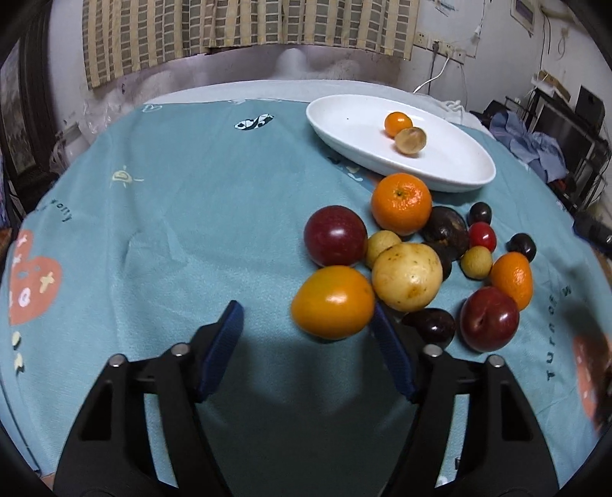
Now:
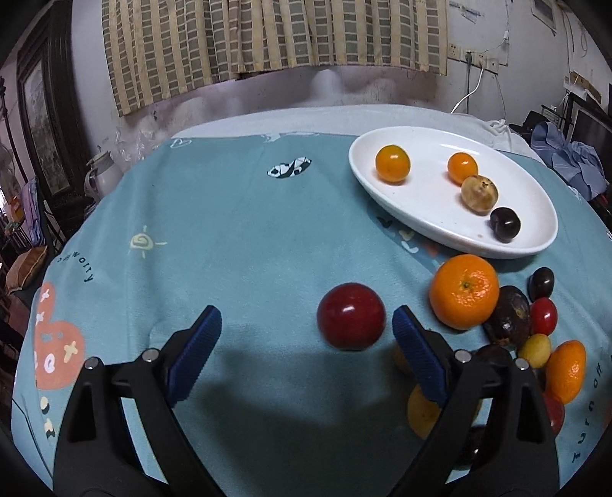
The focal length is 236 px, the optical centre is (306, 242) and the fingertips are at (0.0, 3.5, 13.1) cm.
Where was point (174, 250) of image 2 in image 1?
[150, 184]
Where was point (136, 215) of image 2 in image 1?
[115, 159]
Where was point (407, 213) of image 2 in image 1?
[351, 146]
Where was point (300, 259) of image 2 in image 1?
[261, 184]
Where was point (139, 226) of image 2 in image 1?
[119, 166]
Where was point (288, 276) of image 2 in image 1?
[251, 195]
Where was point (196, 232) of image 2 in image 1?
[170, 169]
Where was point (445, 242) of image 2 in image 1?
[384, 171]
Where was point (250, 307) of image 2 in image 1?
[218, 217]
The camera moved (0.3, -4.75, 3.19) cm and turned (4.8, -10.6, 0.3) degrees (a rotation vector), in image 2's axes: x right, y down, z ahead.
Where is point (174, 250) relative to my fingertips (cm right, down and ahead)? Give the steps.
In image 1: (150, 184)
Lens distortion: too large to triangulate
Depth ≈ 19.0 cm
Right of the camera ≈ -11.9 cm
Down from the camera ≈ 0.8 cm
From the fingertips = (right, down, depth) - fingertips = (-11.9, 0.8, 19.0) - (0.0, 3.5, 13.1) = (-11.9, -2.7, 5.9) cm
Would the fingertips close on that exact spot? no
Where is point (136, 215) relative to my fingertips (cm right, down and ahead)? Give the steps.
In image 1: (115, 159)
Lens distortion: too large to triangulate
Depth ≈ 21.3 cm
Right of the camera ≈ -19.0 cm
Down from the camera ≈ -3.1 cm
From the fingertips = (right, down, depth) - fingertips = (-19.0, -3.1, 21.3) - (0.0, 3.5, 13.1) = (-19.0, -6.6, 8.2) cm
Would the fingertips close on that exact spot? no
